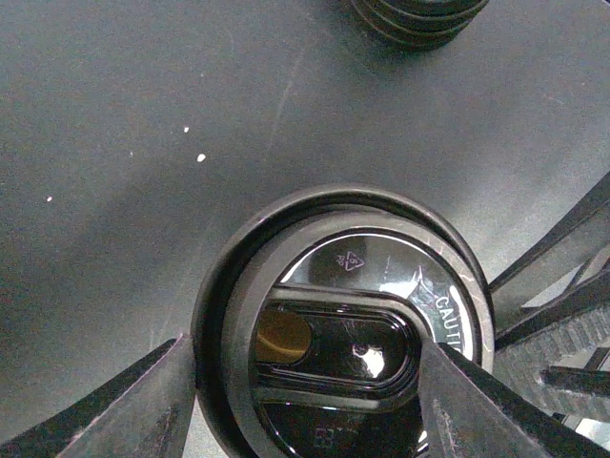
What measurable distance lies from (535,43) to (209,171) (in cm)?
22.7

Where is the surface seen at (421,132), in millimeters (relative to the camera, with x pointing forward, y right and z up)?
(228, 71, 61)

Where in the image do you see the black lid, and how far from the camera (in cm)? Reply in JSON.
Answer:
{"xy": [353, 324], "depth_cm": 9.6}

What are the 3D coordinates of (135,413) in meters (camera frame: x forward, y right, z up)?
(0.064, -0.030, -0.032)

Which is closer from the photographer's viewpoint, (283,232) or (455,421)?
(455,421)

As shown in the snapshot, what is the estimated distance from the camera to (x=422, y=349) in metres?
0.095

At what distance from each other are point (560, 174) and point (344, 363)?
0.745 feet

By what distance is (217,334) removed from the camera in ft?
0.328

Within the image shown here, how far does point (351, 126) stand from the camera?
22.0cm

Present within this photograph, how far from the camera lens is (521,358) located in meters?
0.104

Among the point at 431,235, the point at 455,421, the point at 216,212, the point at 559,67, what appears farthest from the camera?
the point at 559,67

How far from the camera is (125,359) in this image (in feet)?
0.639

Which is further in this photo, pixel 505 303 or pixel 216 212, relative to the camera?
pixel 216 212

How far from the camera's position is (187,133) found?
0.670 feet

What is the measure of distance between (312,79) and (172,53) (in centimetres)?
7.9

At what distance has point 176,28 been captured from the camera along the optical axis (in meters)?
0.205

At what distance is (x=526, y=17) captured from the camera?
9.60 inches

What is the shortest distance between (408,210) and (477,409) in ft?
0.185
